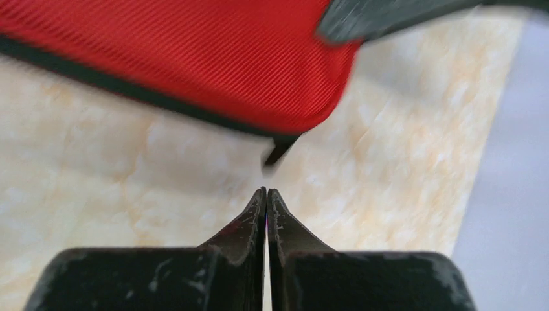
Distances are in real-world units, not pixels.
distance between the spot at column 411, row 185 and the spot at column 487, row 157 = 16.0 centimetres
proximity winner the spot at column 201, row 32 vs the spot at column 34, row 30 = the spot at column 34, row 30
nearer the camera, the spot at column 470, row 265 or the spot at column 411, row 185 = the spot at column 411, row 185
